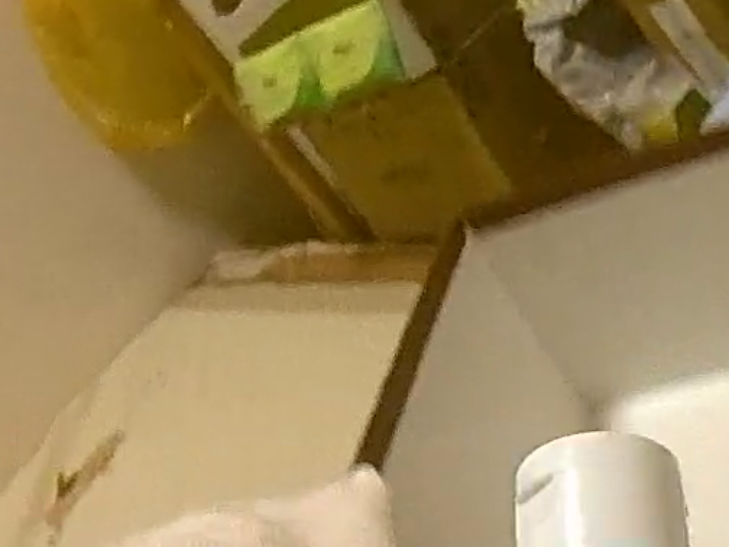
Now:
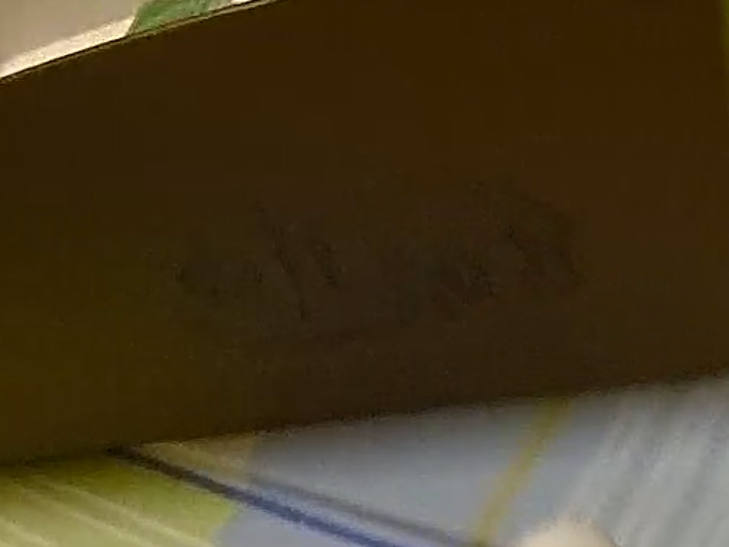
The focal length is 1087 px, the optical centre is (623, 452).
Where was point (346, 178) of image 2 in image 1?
out of view
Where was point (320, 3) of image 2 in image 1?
out of view
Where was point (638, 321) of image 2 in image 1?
out of view
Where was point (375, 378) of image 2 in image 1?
out of view
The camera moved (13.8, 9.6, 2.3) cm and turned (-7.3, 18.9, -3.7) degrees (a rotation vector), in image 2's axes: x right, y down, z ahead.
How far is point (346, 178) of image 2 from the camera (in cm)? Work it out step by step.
Same point in image 1: out of view, so can't triangulate
Estimated depth: about 19.8 cm
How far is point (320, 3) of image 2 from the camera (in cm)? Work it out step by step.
Same point in image 1: out of view, so can't triangulate
Estimated depth: about 16.5 cm
